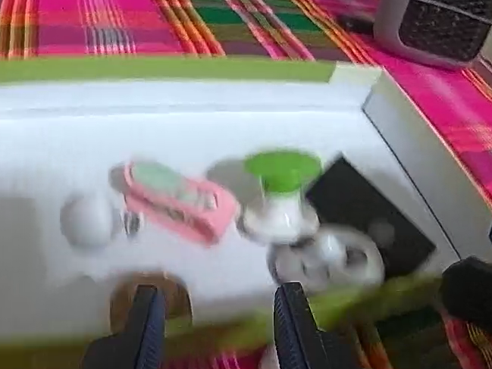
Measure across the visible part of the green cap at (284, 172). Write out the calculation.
True span ≈ 3.0 cm
Endpoints: (249, 172), (320, 172)
Apparent span = 320 − 249 = 71 px
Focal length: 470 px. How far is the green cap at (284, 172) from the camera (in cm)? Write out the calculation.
Distance from the camera = focal length × true span ÷ apparent span = 470 × 3.0 ÷ 71 = 19.9 cm
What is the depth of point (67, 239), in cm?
18.7
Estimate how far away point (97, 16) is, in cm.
33.1
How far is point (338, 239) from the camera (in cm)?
18.4
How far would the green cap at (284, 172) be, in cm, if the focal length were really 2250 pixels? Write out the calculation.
Distance from the camera = focal length × true span ÷ apparent span = 2250 × 3.0 ÷ 71 = 95.1 cm
